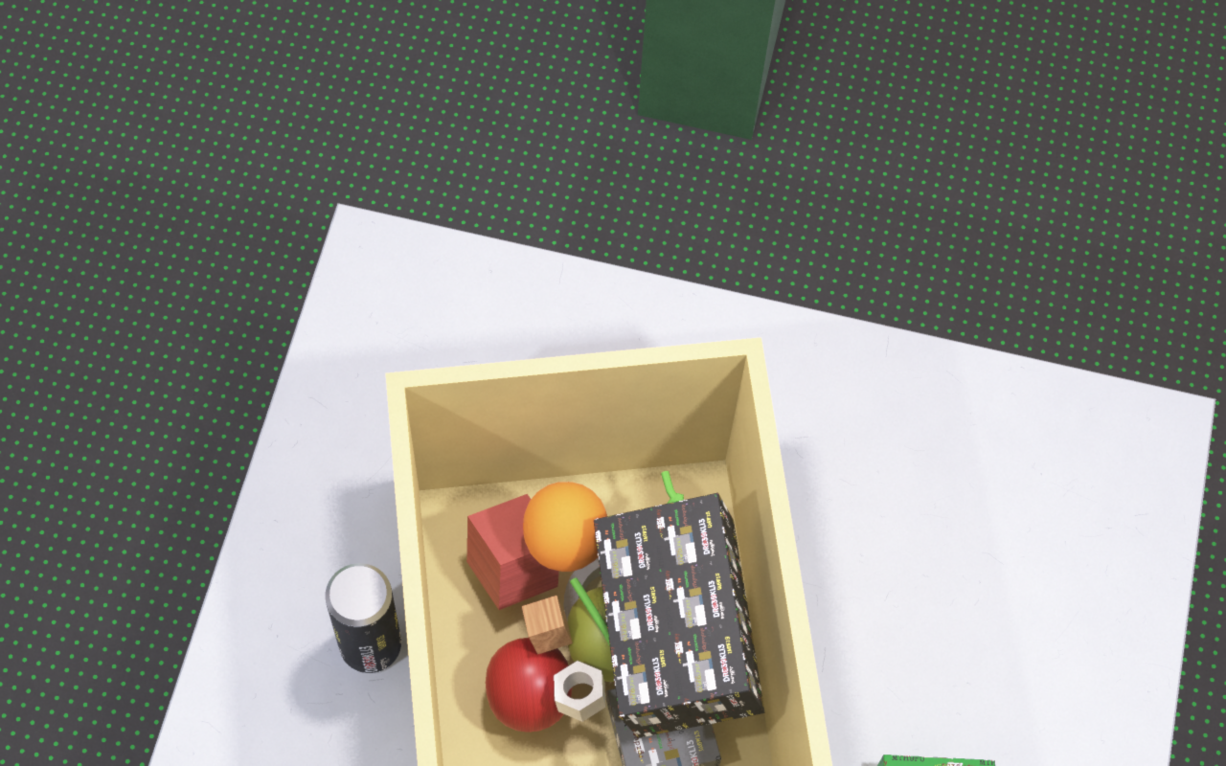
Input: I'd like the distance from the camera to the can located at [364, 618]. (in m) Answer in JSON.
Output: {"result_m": 1.67}
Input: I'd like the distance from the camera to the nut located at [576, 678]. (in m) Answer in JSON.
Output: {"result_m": 1.71}
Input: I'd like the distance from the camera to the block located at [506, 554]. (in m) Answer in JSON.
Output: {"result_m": 1.74}
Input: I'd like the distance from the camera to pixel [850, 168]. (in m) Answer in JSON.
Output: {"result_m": 2.82}
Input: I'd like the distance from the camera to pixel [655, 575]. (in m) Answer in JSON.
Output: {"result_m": 1.64}
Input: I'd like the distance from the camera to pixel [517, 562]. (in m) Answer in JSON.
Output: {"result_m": 1.75}
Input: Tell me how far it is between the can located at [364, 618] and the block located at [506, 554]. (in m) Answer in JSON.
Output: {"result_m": 0.14}
